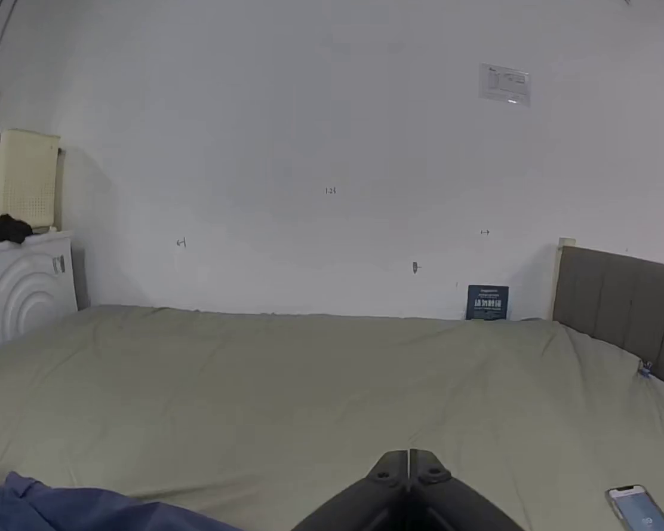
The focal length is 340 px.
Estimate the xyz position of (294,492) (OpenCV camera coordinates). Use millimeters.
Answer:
(-64, 294, 383)

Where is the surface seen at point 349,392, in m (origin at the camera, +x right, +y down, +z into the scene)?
(0.028, 0.254, 0.650)

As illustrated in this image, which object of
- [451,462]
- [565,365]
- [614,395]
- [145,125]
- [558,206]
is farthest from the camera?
[145,125]

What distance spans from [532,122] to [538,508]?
54.23 inches

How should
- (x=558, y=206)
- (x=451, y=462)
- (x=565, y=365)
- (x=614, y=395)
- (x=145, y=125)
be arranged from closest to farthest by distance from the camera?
1. (x=451, y=462)
2. (x=614, y=395)
3. (x=565, y=365)
4. (x=558, y=206)
5. (x=145, y=125)

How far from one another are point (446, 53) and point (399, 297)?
1.029 m

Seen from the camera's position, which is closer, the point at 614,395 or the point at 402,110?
the point at 614,395

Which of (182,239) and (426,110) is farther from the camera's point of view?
(182,239)

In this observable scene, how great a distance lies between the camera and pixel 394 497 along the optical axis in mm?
73

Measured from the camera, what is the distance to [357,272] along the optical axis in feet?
4.332

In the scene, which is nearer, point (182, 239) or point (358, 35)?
point (358, 35)

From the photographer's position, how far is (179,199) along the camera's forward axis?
1381mm

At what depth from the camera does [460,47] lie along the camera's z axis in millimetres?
1161

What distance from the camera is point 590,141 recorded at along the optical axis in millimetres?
1125

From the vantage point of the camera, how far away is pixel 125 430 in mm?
499

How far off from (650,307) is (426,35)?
1.286 meters

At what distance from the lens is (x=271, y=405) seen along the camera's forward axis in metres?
0.608

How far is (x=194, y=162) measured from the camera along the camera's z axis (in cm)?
135.5

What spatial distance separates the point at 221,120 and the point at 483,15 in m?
1.180

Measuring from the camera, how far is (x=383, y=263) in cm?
130.4

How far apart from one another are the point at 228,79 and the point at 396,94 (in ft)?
2.304

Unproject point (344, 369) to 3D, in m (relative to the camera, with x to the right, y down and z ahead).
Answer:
(0.024, 0.239, 0.763)

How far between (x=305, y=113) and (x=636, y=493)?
147.2cm
